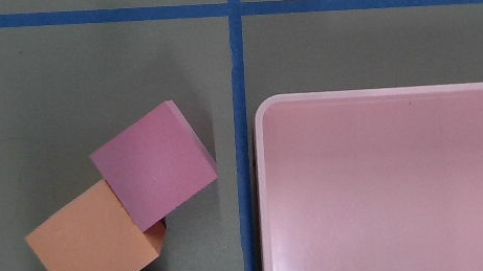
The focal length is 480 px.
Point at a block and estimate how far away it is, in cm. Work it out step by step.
Position in the image: (156, 163)
Edges: (116, 193), (196, 137)
Span in pixels = √((196 - 116)² + (193 - 137)²) = 98 px
Real span ≈ 6.2 cm
Depth = focal length × real span / span in pixels = 480 × 6.2 / 98 = 30.4 cm
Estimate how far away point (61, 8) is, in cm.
40.2
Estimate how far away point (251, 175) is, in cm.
38.7
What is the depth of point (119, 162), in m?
0.310
